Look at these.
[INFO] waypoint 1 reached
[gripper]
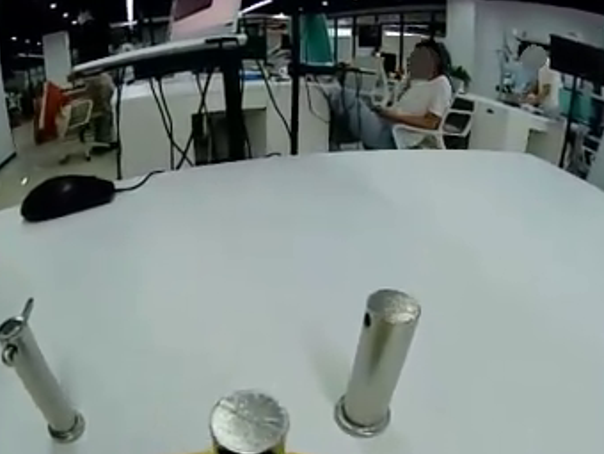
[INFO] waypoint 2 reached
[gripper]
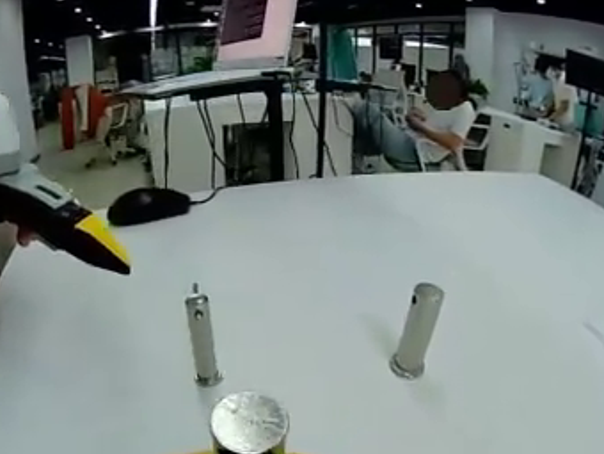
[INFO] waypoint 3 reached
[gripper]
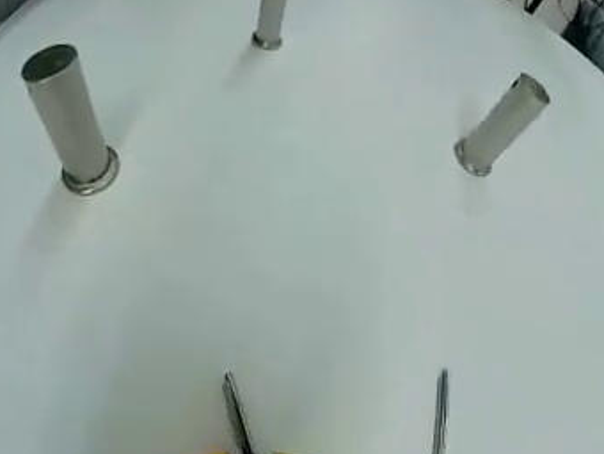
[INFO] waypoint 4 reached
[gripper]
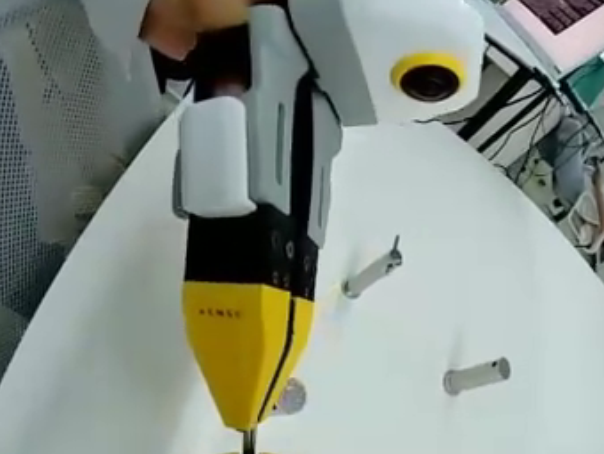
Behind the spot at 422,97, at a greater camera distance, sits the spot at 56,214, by 0.1 metres.
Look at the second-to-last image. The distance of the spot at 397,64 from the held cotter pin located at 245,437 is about 0.2 metres.
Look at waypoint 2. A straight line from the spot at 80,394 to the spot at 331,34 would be 1.8 metres long.
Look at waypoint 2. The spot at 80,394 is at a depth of 0.2 metres.
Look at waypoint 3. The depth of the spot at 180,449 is 0.1 metres.
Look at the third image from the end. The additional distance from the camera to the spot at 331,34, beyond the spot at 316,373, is 1.4 metres.
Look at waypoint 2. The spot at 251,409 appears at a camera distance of 0.1 metres.
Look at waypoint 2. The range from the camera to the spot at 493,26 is 4.4 metres.
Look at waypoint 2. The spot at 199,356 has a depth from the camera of 0.2 metres.
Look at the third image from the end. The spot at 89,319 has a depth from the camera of 0.3 metres.
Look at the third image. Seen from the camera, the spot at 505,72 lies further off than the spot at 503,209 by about 0.1 metres.
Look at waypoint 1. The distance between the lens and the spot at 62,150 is 3.8 metres.
